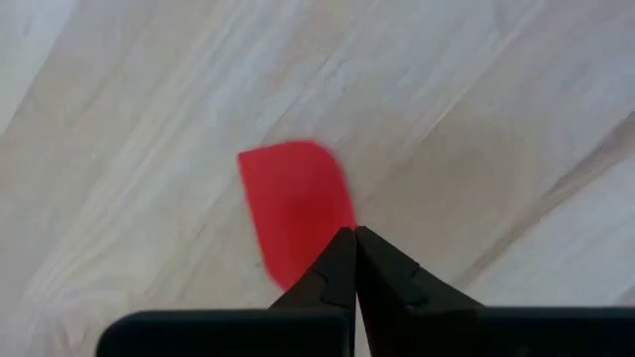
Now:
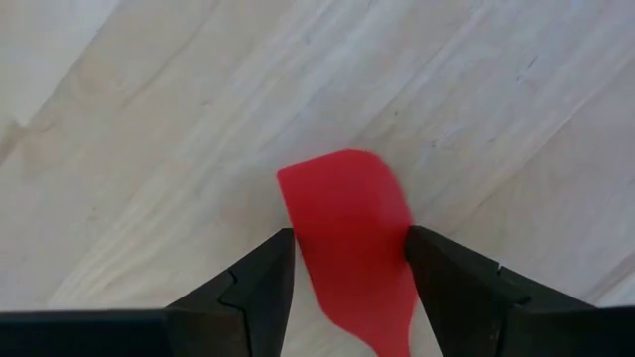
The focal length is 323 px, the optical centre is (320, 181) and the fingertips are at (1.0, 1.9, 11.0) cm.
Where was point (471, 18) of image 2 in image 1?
[353, 30]
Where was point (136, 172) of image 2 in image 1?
[86, 177]
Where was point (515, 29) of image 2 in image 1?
[387, 43]
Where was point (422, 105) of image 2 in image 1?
[312, 114]
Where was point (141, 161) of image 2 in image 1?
[89, 167]
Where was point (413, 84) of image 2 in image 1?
[303, 96]
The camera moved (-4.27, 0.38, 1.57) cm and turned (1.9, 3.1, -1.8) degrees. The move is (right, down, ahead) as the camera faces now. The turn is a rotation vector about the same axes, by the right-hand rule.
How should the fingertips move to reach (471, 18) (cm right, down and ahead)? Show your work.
Match in image 1: (353, 30)
Lens distortion: small
Without the rotation = (353, 30) rotated by (-1.9, -3.1, 1.8) degrees = (340, 44)
Disparity in x = 340 - 471 = -131 px
Pixels from centre = 340 - 320 = 20 px
Depth = (focal length · move right - pixels from centre · move ahead) / disparity = (323 · (-4.27) - 20 · 1.57) / (-131) = (-1379.21 - 31.4) / (-131) = -1410.61 / (-131) = 10.8 cm
Right of the camera ≈ 5.1 cm
Down from the camera ≈ -5.6 cm
Offset = (right, down, depth) - fingertips = (5.1, -5.6, 10.8) - (1.0, 1.9, 11.0) = (4.1, -7.5, -0.2) cm
Would the fingertips close on that exact spot? no
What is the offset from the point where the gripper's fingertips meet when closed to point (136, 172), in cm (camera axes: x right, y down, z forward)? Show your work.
Match in image 1: (86, 177)
Lens distortion: small
Without the rotation = (86, 177) rotated by (-1.9, -3.1, 1.8) degrees = (58, 180)
Disparity in x = 58 - 136 = -78 px
Pixels from centre = 58 - 320 = -262 px
Depth = (focal length · move right - pixels from centre · move ahead) / disparity = (323 · (-4.27) - (-262) · 1.57) / (-78) = (-1379.21 - (-411.34)) / (-78) = -967.87 / (-78) = 12.4 cm
Right of the camera = (x - centre x) · depth / focal length = (136 - 320) · 12.4 / 323 = -7.1 cm
Down from the camera = (y - centre y) · depth / focal length = (172 - 181) · 12.4 / 323 = -0.3 cm
Offset = (right, down, depth) - fingertips = (-7.1, -0.3, 12.4) - (1.0, 1.9, 11.0) = (-8.1, -2.2, 1.4) cm
Would the fingertips close on that exact spot? no
